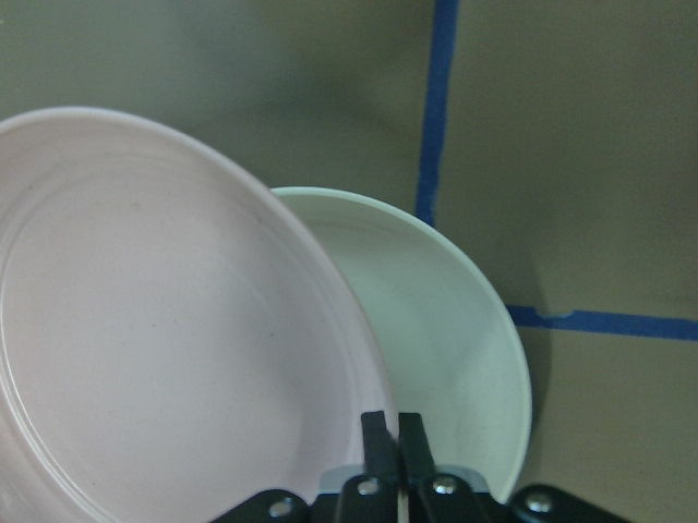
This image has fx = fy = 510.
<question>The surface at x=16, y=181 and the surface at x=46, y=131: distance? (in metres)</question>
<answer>The 3D distance between the surface at x=16, y=181 and the surface at x=46, y=131 comes to 0.026 m.</answer>
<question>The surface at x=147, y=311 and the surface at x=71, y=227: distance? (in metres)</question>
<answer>The 3D distance between the surface at x=147, y=311 and the surface at x=71, y=227 comes to 0.041 m.</answer>
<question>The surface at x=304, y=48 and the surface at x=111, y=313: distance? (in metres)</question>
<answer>The 3D distance between the surface at x=304, y=48 and the surface at x=111, y=313 comes to 0.139 m.</answer>
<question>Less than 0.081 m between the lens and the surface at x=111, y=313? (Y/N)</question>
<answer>N</answer>
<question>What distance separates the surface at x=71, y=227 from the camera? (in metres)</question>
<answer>Measured from the camera, the surface at x=71, y=227 is 0.183 m away.</answer>
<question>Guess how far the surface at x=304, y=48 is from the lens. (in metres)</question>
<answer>Looking through the camera, the surface at x=304, y=48 is about 0.226 m away.</answer>
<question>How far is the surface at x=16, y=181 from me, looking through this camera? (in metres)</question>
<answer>The surface at x=16, y=181 appears at a camera distance of 0.178 m.</answer>
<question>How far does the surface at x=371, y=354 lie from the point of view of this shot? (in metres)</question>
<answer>The surface at x=371, y=354 sits 0.171 m from the camera.</answer>
